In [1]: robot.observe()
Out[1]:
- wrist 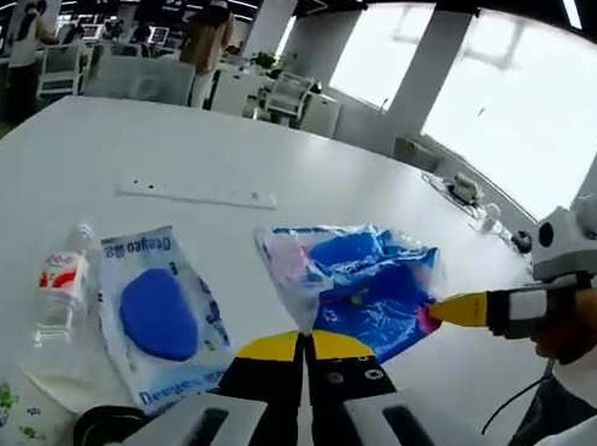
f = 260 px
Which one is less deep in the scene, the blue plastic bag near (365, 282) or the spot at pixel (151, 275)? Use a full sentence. Comparing how far the blue plastic bag near (365, 282) and the spot at pixel (151, 275) are from the camera, the nearer is the blue plastic bag near (365, 282).
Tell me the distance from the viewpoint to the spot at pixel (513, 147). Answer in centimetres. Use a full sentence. The camera is separated from the spot at pixel (513, 147) by 157.6 centimeters.
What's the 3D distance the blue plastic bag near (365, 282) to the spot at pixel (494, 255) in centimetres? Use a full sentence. The 3D distance between the blue plastic bag near (365, 282) and the spot at pixel (494, 255) comes to 94.3 centimeters.
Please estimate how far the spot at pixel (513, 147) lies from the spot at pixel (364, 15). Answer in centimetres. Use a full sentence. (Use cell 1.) Going straight from the spot at pixel (513, 147) to the spot at pixel (364, 15) covers 340.4 centimeters.
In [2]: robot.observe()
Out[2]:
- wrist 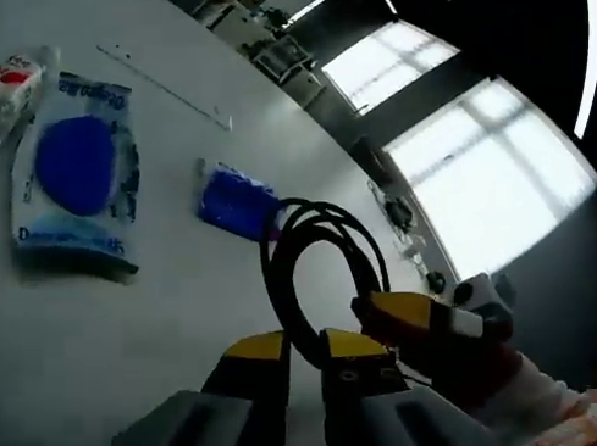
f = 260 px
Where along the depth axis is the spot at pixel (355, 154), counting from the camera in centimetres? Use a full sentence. From where the picture was taken, the spot at pixel (355, 154) is about 225.1 centimeters away.
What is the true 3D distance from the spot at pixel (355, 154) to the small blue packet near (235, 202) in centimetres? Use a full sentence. The estimated distance from the small blue packet near (235, 202) to the spot at pixel (355, 154) is 211.0 centimeters.
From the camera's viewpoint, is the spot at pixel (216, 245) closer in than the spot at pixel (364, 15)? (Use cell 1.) Yes
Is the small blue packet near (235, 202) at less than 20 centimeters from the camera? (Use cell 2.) No
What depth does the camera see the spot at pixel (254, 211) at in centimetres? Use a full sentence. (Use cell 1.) From the lens, the spot at pixel (254, 211) is about 44.7 centimeters away.
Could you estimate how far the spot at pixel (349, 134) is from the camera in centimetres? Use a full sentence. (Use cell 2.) As far as I can tell, the spot at pixel (349, 134) is 299.9 centimeters from the camera.
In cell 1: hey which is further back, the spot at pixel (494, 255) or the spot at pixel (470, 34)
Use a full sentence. Measured from the camera, the farther of the spot at pixel (494, 255) and the spot at pixel (470, 34) is the spot at pixel (470, 34).
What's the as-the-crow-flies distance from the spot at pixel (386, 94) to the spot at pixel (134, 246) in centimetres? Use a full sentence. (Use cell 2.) From the spot at pixel (386, 94) to the spot at pixel (134, 246) it is 343.2 centimeters.
